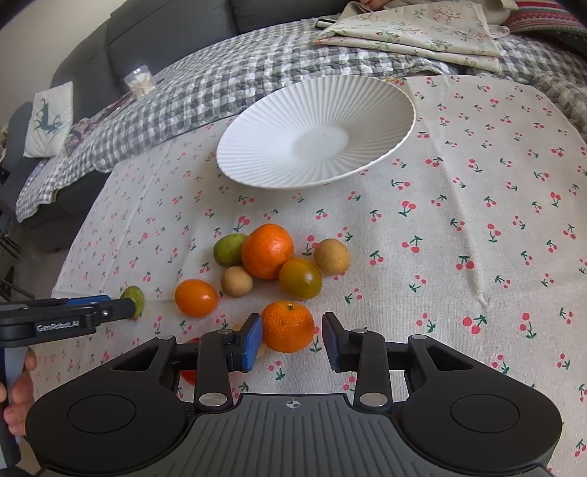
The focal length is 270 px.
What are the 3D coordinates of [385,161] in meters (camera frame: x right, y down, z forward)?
(0.091, -0.092, 0.253)

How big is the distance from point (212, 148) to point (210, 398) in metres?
0.378

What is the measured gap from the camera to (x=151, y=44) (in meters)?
0.698

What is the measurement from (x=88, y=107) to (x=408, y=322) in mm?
1453

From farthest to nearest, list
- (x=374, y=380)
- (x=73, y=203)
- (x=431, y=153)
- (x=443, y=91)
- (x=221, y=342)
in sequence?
1. (x=73, y=203)
2. (x=443, y=91)
3. (x=431, y=153)
4. (x=221, y=342)
5. (x=374, y=380)

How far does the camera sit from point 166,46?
2.303 ft

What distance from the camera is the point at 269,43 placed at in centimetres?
44.7

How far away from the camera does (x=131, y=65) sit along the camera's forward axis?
0.760m

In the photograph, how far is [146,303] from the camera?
256 mm

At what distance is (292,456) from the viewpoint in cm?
4.1

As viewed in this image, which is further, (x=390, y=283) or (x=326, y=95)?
(x=326, y=95)

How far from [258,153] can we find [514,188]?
26.9 centimetres

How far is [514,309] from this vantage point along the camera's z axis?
0.142 meters

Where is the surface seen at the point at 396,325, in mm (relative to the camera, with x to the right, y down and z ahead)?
(67, 48, 168)

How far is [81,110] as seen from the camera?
2.853ft

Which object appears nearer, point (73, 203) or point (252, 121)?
point (252, 121)

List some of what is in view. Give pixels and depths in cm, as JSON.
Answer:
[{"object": "small mandarin", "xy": [288, 325], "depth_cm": 16.7}, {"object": "white ribbed plate", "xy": [315, 132], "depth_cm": 30.5}, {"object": "green fruit", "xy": [228, 250], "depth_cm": 22.6}, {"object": "orange tomato", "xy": [196, 296], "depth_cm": 20.8}, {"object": "dark tomato", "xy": [300, 277], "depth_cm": 19.1}, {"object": "big mandarin", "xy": [268, 250], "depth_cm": 20.1}]

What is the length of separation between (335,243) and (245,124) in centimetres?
21.2
